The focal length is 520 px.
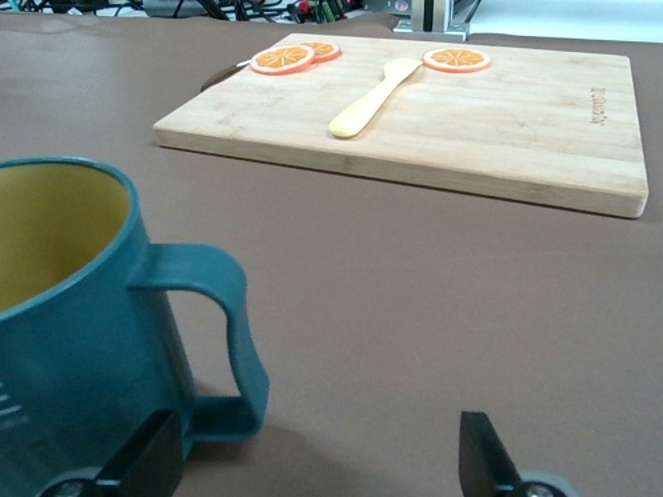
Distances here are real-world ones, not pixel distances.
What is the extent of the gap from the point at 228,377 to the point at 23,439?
0.091 m

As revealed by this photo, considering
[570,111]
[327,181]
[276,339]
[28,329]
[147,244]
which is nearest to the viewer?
[28,329]

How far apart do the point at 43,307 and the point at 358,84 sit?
35.1cm

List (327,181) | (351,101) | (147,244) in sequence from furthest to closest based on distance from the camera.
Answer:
(351,101) > (327,181) > (147,244)

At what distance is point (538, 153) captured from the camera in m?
0.315

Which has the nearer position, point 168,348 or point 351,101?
point 168,348

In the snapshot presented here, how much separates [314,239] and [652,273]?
0.571 feet

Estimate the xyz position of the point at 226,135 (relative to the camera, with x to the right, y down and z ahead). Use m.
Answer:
(-0.073, -0.079, 0.363)

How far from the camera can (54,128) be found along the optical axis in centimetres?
43.1

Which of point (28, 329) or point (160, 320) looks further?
point (160, 320)

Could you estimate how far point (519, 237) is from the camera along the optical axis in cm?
27.7

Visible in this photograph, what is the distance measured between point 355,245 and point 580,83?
0.257 metres

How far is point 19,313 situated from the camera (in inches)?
4.45

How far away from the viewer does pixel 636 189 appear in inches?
10.93

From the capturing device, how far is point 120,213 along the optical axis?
16.2 centimetres

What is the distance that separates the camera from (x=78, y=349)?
0.127m

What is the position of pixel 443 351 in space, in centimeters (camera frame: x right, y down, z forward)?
(4.8, 4.4, 21.9)

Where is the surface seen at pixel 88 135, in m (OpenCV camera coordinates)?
(-0.193, -0.090, 0.418)

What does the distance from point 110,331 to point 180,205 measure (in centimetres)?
20.1

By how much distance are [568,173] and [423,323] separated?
13.9cm

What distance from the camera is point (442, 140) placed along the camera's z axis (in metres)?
0.337

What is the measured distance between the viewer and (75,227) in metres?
0.180

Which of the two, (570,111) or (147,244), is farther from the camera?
(570,111)
